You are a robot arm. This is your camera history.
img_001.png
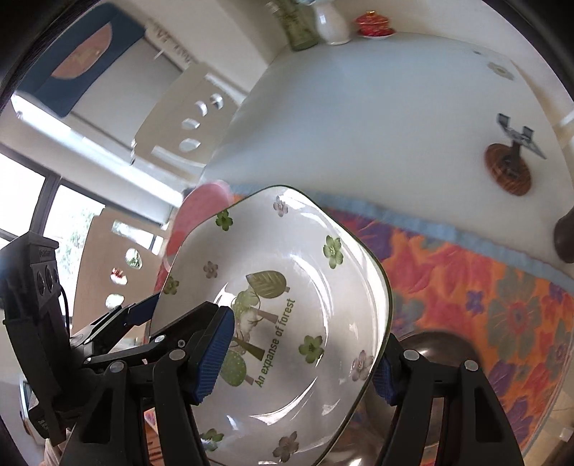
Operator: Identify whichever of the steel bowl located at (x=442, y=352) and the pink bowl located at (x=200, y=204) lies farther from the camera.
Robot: pink bowl
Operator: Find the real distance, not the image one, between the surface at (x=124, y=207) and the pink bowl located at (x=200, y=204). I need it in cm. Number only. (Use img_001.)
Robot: 138.0
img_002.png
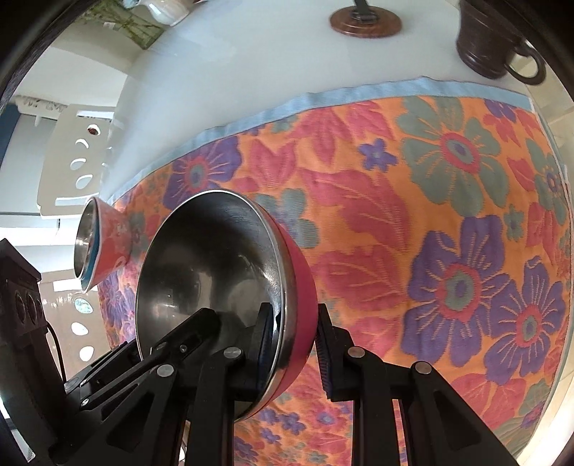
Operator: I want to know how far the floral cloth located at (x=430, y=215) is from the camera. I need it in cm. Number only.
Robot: 13.3
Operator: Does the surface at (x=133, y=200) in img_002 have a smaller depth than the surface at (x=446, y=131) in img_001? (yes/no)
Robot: No.
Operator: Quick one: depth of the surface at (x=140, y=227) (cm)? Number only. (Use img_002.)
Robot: 24.8
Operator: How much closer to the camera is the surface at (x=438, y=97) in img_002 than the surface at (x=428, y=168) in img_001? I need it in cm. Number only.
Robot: 9.8
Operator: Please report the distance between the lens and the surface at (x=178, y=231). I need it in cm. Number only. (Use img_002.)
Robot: 13.2
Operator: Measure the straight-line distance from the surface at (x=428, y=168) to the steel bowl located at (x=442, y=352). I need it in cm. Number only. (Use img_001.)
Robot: 20.5
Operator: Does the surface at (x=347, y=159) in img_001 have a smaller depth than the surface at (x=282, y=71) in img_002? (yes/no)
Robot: No.
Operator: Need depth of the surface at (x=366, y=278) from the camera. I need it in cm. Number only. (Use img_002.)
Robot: 15.1
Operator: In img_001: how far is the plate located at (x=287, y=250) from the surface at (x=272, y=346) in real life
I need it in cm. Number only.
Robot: 6.9
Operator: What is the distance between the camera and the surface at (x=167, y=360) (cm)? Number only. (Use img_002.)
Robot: 9.6
